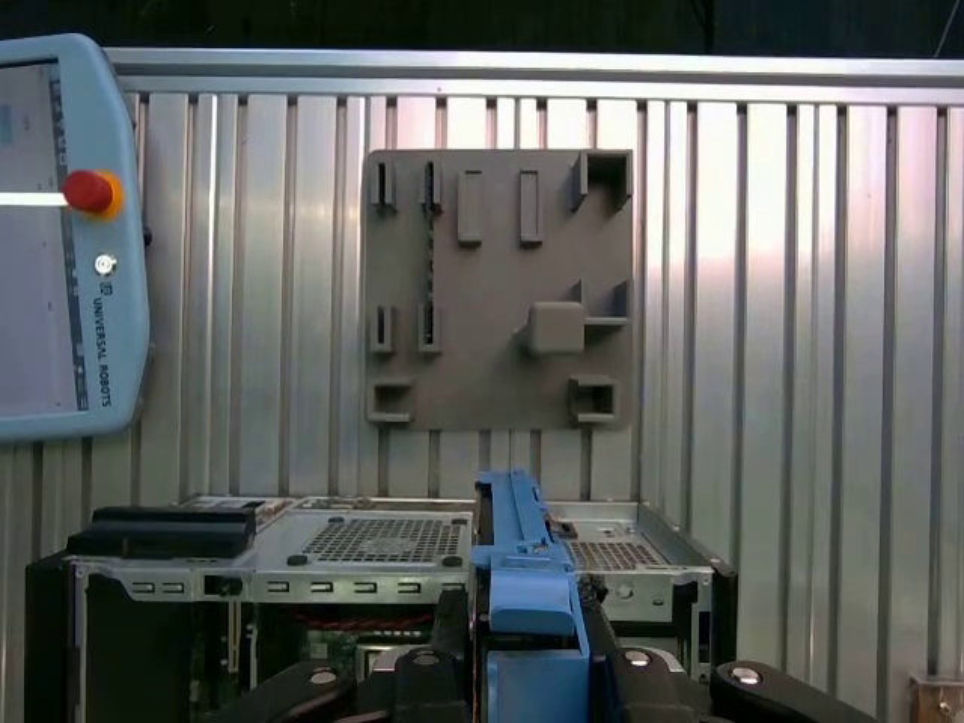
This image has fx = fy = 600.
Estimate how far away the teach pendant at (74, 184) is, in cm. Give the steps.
Real size ≈ 28.9 cm
Opposite edges: (74, 35), (74, 436)
Apparent size = 436 − 35 = 401 px
Depth = focal length × real size ÷ apparent size = 600 × 28.9 ÷ 401 = 43.2 cm
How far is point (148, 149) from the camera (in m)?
0.468
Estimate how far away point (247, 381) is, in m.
0.467
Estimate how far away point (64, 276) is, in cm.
43.3
